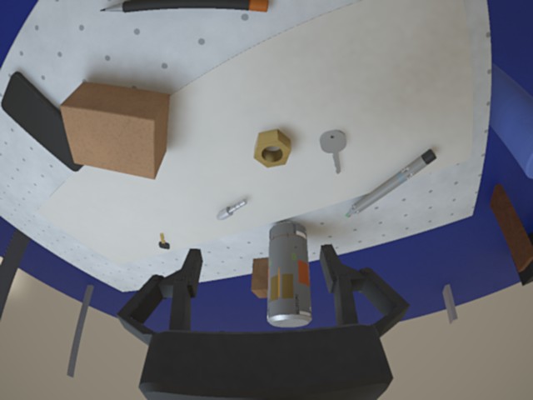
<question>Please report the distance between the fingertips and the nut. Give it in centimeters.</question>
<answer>Something like 12.0 cm.</answer>
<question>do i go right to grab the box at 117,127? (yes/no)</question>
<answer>no</answer>
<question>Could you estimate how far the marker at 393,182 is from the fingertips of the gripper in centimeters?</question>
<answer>Approximately 19.2 cm.</answer>
